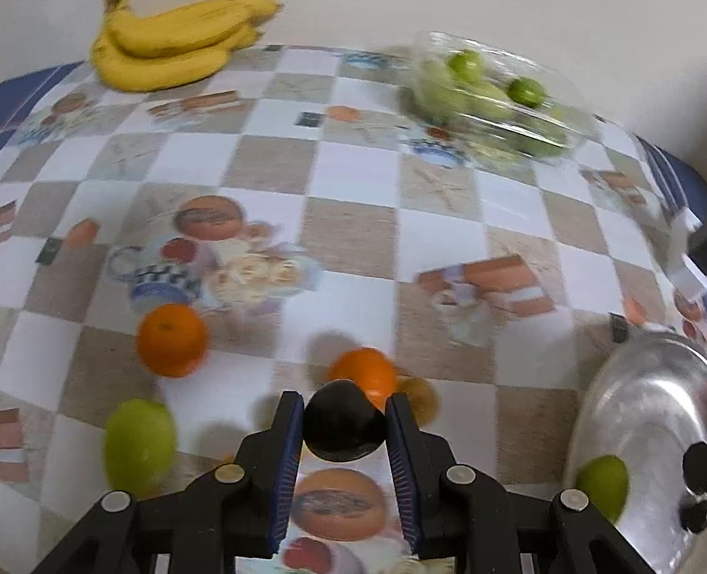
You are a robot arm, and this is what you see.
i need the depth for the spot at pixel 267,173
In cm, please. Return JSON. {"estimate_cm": 27.6}
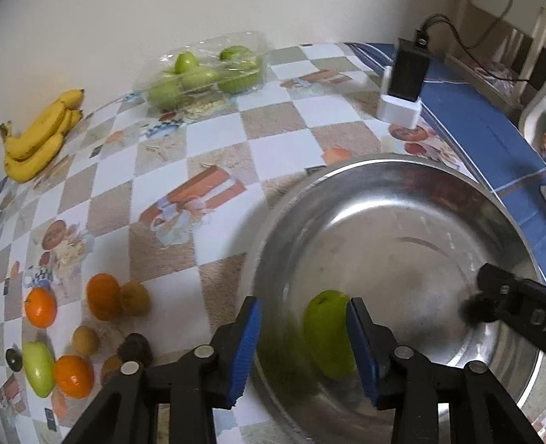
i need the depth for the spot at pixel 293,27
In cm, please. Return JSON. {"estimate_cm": 37.0}
